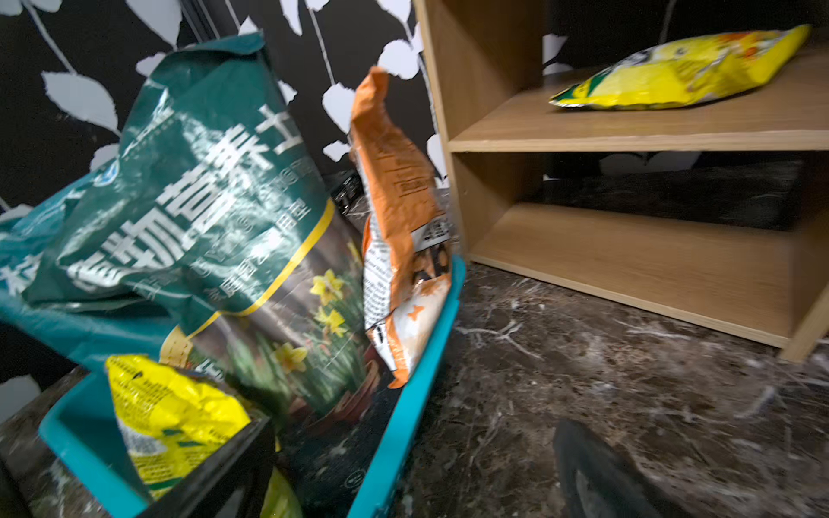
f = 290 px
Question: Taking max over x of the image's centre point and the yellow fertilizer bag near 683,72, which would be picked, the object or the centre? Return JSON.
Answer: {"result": "the object"}

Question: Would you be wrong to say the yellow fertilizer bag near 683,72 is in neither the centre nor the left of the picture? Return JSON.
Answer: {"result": "no"}

